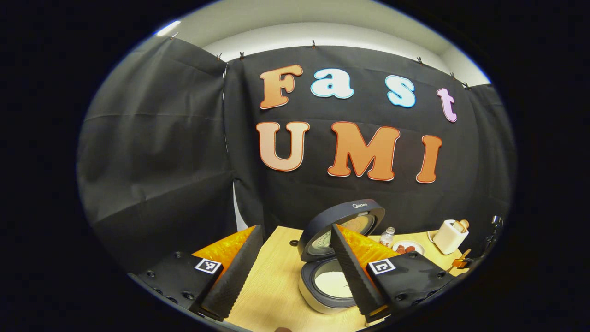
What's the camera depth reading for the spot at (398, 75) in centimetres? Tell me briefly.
Maybe 52.9cm.
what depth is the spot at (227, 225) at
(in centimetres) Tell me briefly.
The camera is 85.9cm from the spot at (227, 225).
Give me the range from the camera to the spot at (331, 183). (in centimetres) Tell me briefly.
I'd estimate 75.7cm.
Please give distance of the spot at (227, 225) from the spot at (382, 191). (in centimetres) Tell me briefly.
Best guess: 99.2cm.
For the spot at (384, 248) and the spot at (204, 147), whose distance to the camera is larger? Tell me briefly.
The spot at (204, 147) is deeper.
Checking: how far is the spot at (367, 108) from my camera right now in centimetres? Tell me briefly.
Roughly 63.0cm from the viewpoint.
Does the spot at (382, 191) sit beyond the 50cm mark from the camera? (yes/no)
Yes
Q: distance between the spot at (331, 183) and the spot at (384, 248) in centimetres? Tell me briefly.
Somewhere around 68.3cm.
